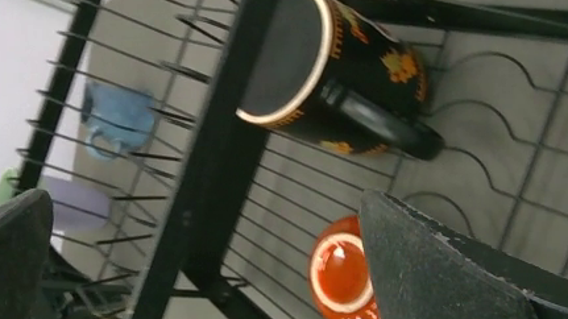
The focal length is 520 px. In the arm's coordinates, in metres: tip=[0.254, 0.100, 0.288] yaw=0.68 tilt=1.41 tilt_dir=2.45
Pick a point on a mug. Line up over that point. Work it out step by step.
Mug: at (336, 82)
Going straight down, the gripper lands at: (544, 285)
Offset right in the picture ≈ -0.055 m
Offset up in the picture ≈ 0.121 m
Picture right, in the arm's axes = (cos(yaw), sin(yaw)) = (cos(0.68), sin(0.68)) = (0.778, 0.629)
Picture up, in the arm's axes = (-sin(yaw), cos(yaw)) = (-0.629, 0.778)
Move = offset right * picture right + offset up * picture up = -0.055 * (0.778, 0.629) + 0.121 * (-0.629, 0.778) = (-0.119, 0.060) m
Goal = tip + move = (0.254, 0.100) + (-0.119, 0.060) = (0.135, 0.160) m
Distance to move = sqrt((-0.119)^2 + 0.060^2) = 0.133 m
Lined up already (within 0.02 m)? 0.133 >= 0.02, so no
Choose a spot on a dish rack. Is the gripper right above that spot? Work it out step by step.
Dish rack: at (224, 201)
Going straight down, the gripper lands at: (544, 285)
Offset right in the picture ≈ -0.254 m
Offset up in the picture ≈ 0.108 m
Picture right, in the arm's axes = (cos(yaw), sin(yaw)) = (cos(0.68), sin(0.68)) = (0.778, 0.629)
Picture up, in the arm's axes = (-sin(yaw), cos(yaw)) = (-0.629, 0.778)
Move = offset right * picture right + offset up * picture up = -0.254 * (0.778, 0.629) + 0.108 * (-0.629, 0.778) = (-0.266, -0.076) m
Goal = tip + move = (0.254, 0.100) + (-0.266, -0.076) = (-0.012, 0.024) m
Distance to move = sqrt((-0.266)^2 + (-0.076)^2) = 0.277 m
Lined up (within 0.02 m)? 0.277 >= 0.02, so no
